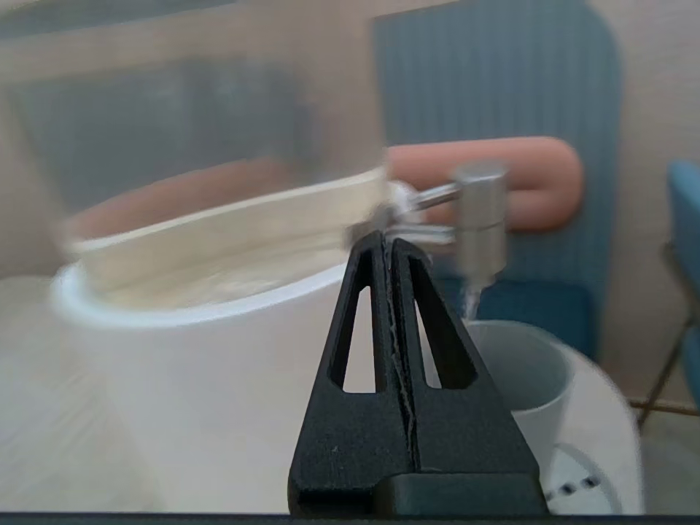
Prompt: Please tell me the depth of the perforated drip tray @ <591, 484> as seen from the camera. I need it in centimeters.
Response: 31.7 centimetres.

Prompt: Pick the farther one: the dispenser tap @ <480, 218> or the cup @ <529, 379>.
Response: The cup.

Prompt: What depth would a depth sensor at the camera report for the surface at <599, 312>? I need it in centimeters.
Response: 119.8 centimetres.

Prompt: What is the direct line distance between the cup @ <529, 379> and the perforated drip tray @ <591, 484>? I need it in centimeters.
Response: 8.9 centimetres.

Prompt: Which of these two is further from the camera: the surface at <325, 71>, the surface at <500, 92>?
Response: The surface at <500, 92>.

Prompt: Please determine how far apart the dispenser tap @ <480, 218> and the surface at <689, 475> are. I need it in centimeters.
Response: 128.1 centimetres.

